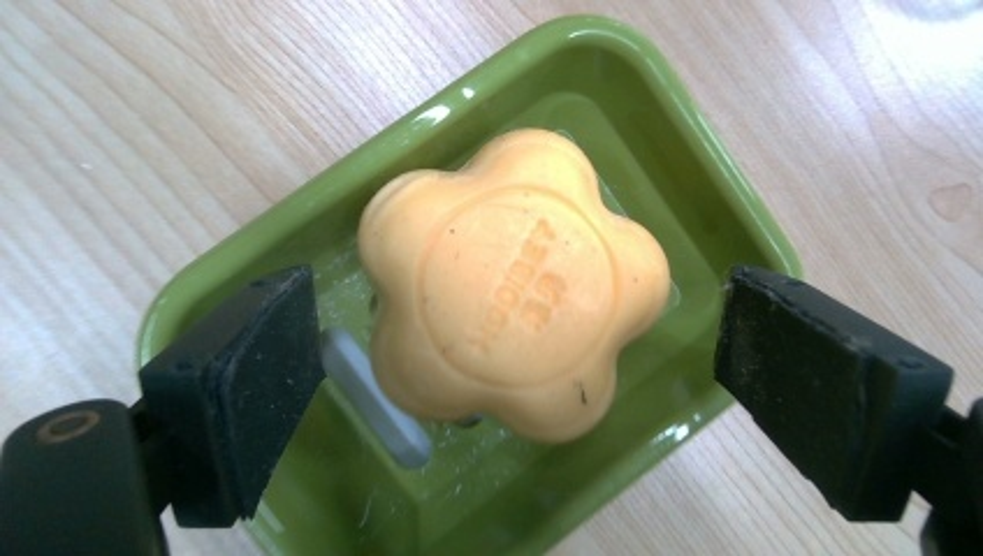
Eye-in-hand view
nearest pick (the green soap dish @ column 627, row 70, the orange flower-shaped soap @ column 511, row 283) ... the orange flower-shaped soap
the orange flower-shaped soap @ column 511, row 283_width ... 6 cm
